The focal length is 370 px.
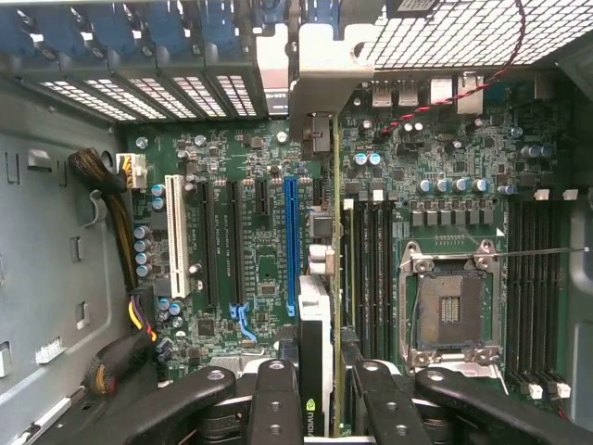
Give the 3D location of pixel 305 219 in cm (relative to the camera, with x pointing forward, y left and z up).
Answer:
(26.4, -0.7, 0.6)

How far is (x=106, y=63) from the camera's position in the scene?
151mm

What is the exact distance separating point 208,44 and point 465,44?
134 mm

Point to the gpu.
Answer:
[315,311]

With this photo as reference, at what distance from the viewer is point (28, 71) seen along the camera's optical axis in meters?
0.15

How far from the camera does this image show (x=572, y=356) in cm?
27.1

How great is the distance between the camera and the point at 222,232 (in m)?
0.26

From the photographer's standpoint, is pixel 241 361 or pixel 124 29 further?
pixel 241 361

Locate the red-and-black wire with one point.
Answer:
[473,91]

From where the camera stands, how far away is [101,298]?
232mm

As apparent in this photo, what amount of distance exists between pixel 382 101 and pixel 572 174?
0.503 ft

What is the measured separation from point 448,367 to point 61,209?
273 millimetres

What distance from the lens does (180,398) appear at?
0.09 m

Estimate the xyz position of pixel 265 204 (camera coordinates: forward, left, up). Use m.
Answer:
(0.255, 0.021, 0.016)

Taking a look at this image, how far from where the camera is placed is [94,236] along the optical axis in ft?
0.74

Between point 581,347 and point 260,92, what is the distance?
28.8 cm

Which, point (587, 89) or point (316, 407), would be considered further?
point (587, 89)

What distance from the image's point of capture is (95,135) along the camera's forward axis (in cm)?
23.1

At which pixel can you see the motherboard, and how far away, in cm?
[260,167], 26.2 cm

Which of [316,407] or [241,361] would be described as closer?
[316,407]
